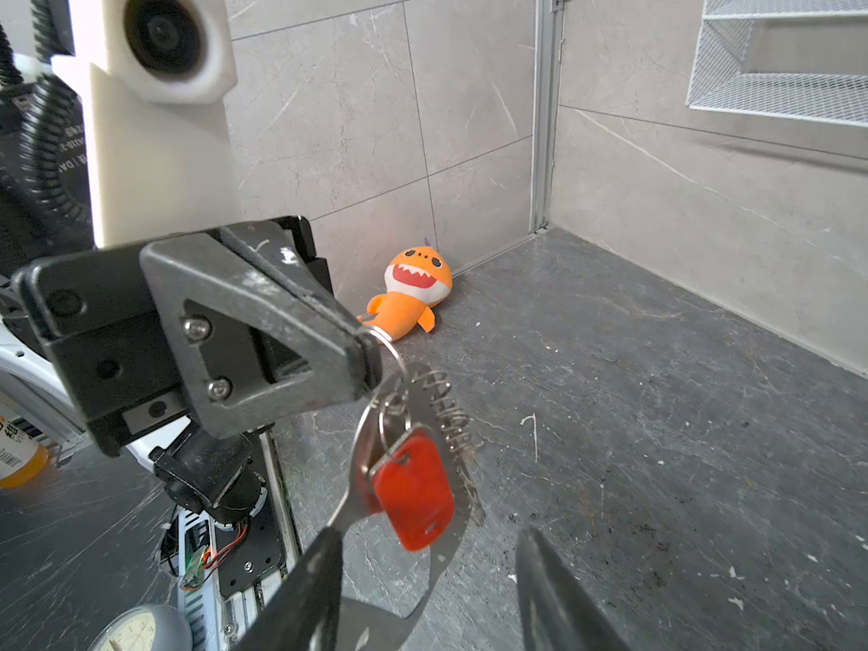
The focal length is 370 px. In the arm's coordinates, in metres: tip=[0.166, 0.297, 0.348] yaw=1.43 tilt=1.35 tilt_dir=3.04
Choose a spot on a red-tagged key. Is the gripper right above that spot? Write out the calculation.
Red-tagged key: pixel (410, 481)
Where the gripper would land: below the picture
Error right in the picture ≈ -0.004 m
Error up in the picture ≈ 0.016 m
Picture right, in the arm's axes = (cos(yaw), sin(yaw)) = (cos(1.43), sin(1.43)) = (0.140, 0.990)
Picture up, in the arm's axes = (-sin(yaw), cos(yaw)) = (-0.990, 0.140)
Move = error right × picture right + error up × picture up = -0.004 × (0.140, 0.990) + 0.016 × (-0.990, 0.140) = (-0.016, -0.002) m
Target = tip + move = (0.166, 0.297) + (-0.016, -0.002) = (0.150, 0.295) m
Length of the move = √((-0.016)² + (-0.002)²) = 0.016 m
Lined up (within 0.02 m)? 0.016 < 0.02, so yes
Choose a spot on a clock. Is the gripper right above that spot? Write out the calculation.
Clock: pixel (149, 635)
Where the gripper would land: below the picture
Error right in the picture ≈ -0.298 m
Error up in the picture ≈ 0.057 m
Picture right, in the arm's axes = (cos(yaw), sin(yaw)) = (cos(1.43), sin(1.43)) = (0.140, 0.990)
Picture up, in the arm's axes = (-sin(yaw), cos(yaw)) = (-0.990, 0.140)
Move = error right × picture right + error up × picture up = -0.298 × (0.140, 0.990) + 0.057 × (-0.990, 0.140) = (-0.098, -0.287) m
Target = tip + move = (0.166, 0.297) + (-0.098, -0.287) = (0.068, 0.010) m
Length of the move = √((-0.098)² + (-0.287)²) = 0.303 m
Lined up (within 0.02 m)? 0.303 ≥ 0.02, so no
